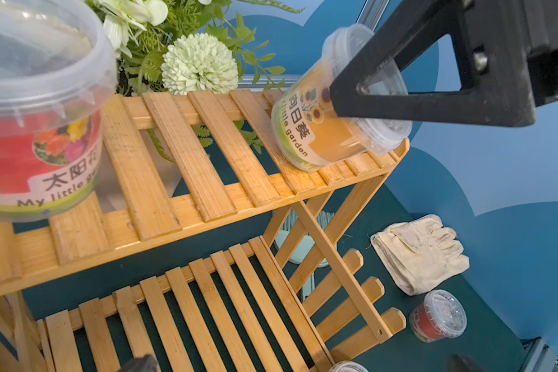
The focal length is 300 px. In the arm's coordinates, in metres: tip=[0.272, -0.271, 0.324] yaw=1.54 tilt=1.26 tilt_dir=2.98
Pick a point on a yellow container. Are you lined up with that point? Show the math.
Yellow container: at (306, 127)
Going straight down, the gripper lands: below the picture
Error right in the picture ≈ 0.003 m
Error up in the picture ≈ 0.115 m
Picture right, in the arm's axes = (cos(yaw), sin(yaw)) = (cos(1.54), sin(1.54)) = (0.031, 1.000)
Picture up, in the arm's axes = (-sin(yaw), cos(yaw)) = (-1.000, 0.031)
Move = error right * picture right + error up * picture up = 0.003 * (0.031, 1.000) + 0.115 * (-1.000, 0.031) = (-0.115, 0.007) m
New position = tip + move = (0.272, -0.271) + (-0.115, 0.007) = (0.157, -0.264) m
Length of the move = sqrt((-0.115)^2 + 0.007^2) = 0.115 m
Lined up (within 0.02 m)? 0.115 >= 0.02, so no
